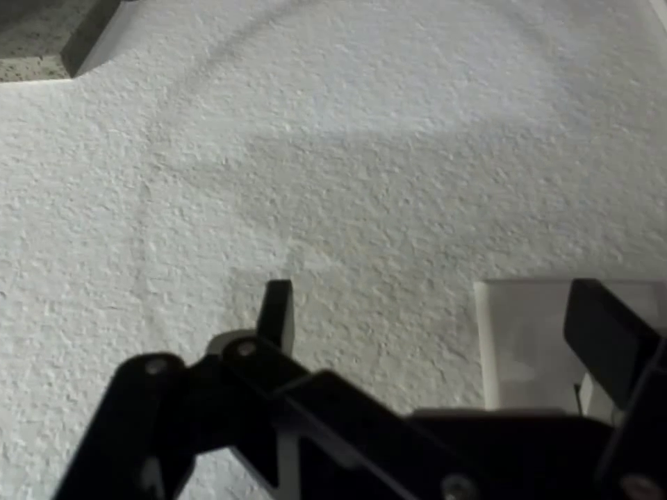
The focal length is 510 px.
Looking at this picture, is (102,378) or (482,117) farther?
(482,117)

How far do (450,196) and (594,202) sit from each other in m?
0.066

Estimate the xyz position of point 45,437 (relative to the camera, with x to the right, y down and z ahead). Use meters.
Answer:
(-0.111, 0.072, 0.197)

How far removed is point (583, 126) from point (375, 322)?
15.9 cm

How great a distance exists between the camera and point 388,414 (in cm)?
8.8

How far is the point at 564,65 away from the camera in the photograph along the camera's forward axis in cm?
30.2

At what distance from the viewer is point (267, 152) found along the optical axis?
28.4 centimetres

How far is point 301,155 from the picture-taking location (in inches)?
11.02

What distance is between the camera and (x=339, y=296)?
0.221m

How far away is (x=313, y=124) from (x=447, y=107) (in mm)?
77

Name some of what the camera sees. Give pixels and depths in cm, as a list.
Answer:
- white wall switch plate [529,333]: 19.9 cm
- pale toggle [593,402]: 17.2 cm

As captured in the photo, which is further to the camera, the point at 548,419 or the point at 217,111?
the point at 217,111

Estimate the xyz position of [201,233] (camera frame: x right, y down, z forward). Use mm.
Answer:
(-65, -8, 253)

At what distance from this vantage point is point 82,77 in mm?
353

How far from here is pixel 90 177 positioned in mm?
288

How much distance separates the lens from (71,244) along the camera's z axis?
0.848 ft

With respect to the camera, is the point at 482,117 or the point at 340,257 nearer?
the point at 340,257

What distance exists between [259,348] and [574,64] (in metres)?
0.278
